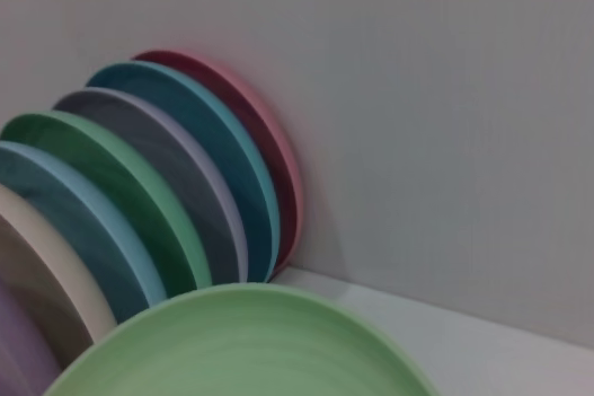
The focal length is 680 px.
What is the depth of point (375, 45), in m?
0.398
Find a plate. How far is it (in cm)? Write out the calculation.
Position in the image: (70, 138)
Edge pixels: (35, 114), (210, 278)
Span in pixels = sqrt((210 - 35)**2 + (278 - 114)**2) = 240 px
Actual span ~ 14.0 cm
Distance from the camera = focal length * actual span / span in pixels = 680 * 14.0 / 240 = 39.7 cm
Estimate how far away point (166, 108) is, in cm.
44.2
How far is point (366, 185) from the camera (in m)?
0.464
